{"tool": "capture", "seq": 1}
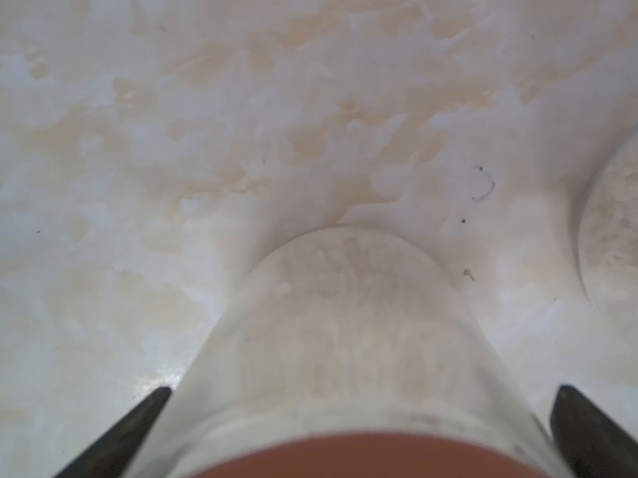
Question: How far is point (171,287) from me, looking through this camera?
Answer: 15.0 cm

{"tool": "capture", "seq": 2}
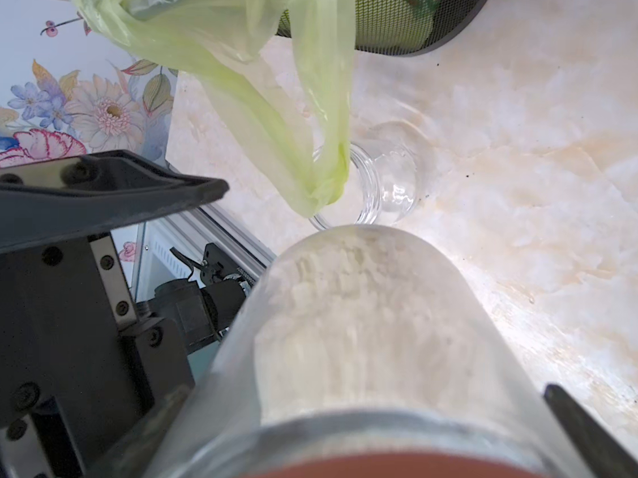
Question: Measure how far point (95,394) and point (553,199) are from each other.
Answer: 32.8 cm

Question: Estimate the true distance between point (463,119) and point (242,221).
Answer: 36.2 cm

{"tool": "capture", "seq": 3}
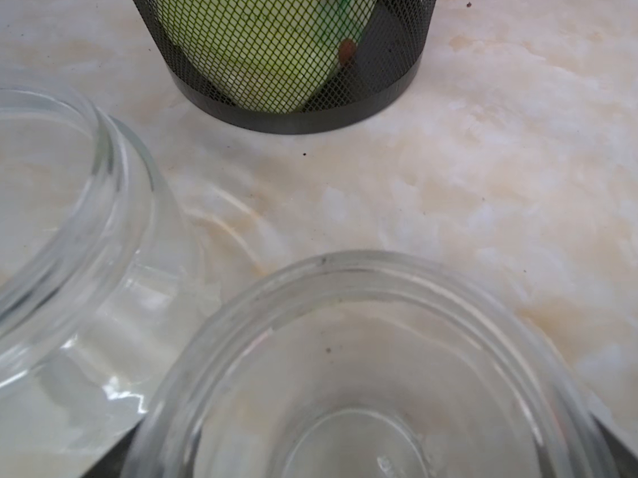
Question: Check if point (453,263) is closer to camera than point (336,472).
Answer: no

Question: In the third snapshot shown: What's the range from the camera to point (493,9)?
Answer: 29.0 cm

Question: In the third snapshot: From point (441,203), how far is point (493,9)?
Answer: 19.8 cm

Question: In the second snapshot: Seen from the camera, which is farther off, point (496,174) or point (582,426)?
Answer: point (496,174)

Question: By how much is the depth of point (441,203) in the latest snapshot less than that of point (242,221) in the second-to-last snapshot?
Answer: 38.3 cm

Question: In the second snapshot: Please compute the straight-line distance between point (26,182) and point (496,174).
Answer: 32.6 cm

